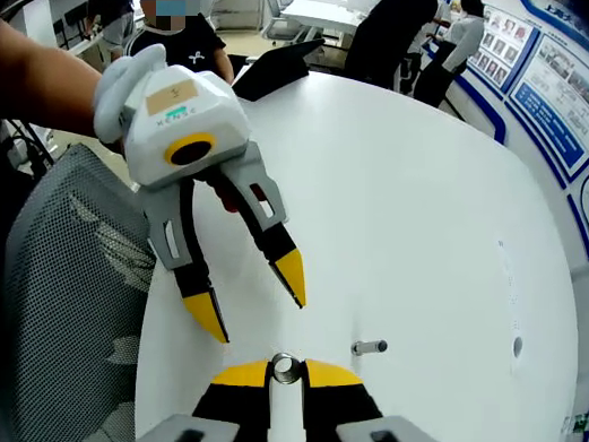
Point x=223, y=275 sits 25.2 centimetres from the camera.
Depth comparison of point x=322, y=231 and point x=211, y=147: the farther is point x=322, y=231.
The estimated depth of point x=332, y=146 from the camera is 39.1 centimetres.
